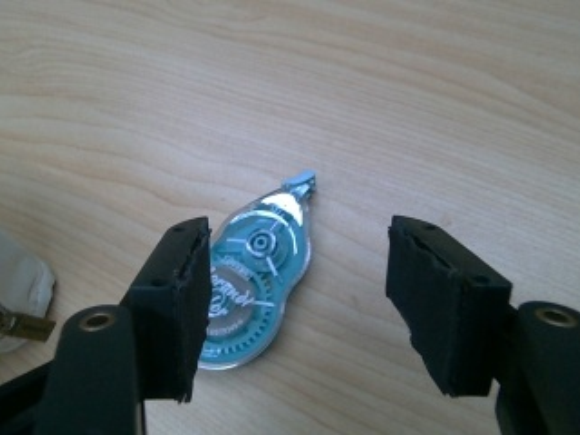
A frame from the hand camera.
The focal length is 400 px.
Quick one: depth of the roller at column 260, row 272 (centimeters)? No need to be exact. roughly 16 centimeters
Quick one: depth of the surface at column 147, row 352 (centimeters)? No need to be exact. roughly 7 centimeters
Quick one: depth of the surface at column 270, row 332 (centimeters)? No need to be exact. roughly 16 centimeters
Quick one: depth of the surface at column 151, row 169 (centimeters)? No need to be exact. roughly 20 centimeters
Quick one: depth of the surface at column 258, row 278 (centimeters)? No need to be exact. roughly 16 centimeters
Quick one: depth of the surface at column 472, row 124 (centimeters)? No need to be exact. roughly 19 centimeters
